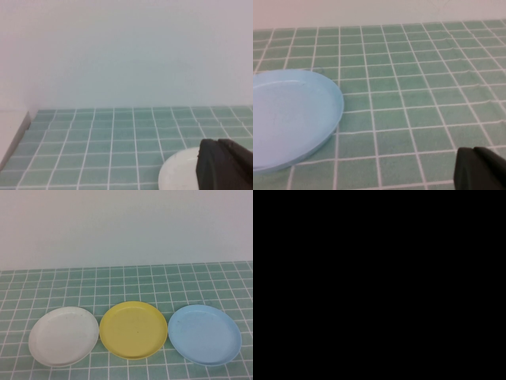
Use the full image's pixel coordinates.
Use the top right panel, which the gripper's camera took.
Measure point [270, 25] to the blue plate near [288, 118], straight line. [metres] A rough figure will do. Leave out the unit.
0.32

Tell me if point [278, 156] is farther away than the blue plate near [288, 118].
nope

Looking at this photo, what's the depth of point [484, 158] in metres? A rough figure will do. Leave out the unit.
0.10

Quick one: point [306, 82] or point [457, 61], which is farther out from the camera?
point [457, 61]

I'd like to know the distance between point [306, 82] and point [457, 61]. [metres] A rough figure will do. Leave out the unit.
0.28

